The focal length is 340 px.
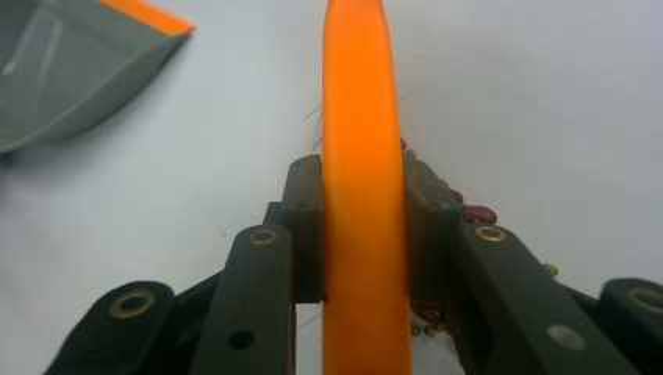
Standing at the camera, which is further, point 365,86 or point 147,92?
point 147,92

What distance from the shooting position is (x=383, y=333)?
0.078 m

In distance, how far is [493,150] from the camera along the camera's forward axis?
0.500 ft

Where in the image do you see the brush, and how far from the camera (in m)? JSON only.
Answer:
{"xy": [363, 194], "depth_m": 0.081}

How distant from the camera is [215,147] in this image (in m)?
0.198

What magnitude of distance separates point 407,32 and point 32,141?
0.230m

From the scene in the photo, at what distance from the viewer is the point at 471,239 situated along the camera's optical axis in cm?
7.1

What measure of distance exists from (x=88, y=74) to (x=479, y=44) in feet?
0.867

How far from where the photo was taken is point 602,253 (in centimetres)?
13.0

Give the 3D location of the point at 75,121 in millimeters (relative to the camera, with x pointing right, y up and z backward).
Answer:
(-159, 41, -210)

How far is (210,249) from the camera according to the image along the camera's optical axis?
18.1 centimetres

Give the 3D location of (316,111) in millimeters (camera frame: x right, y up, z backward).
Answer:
(-8, 41, -185)

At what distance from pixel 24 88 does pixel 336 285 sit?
31.7 centimetres

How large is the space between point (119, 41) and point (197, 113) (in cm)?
9.8

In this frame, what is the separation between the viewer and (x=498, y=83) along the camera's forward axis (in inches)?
6.31

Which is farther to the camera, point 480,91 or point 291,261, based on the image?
point 480,91

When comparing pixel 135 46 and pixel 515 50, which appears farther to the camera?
pixel 135 46

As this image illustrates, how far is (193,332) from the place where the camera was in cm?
6.3
